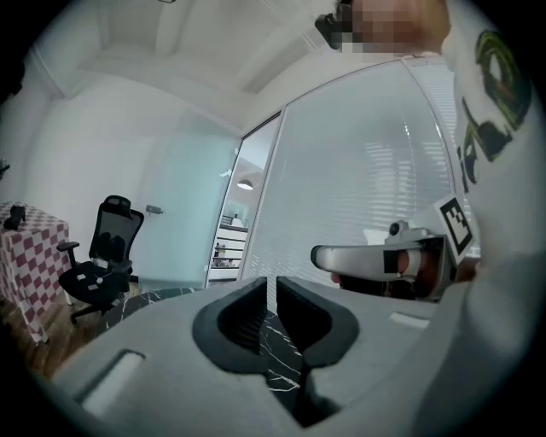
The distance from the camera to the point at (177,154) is 126 centimeters.
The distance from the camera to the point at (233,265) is 227 centimeters.
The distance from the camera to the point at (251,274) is 90 centimeters.
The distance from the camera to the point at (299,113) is 90 centimeters.
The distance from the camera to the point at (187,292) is 57 centimeters.
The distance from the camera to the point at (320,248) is 11 centimeters.
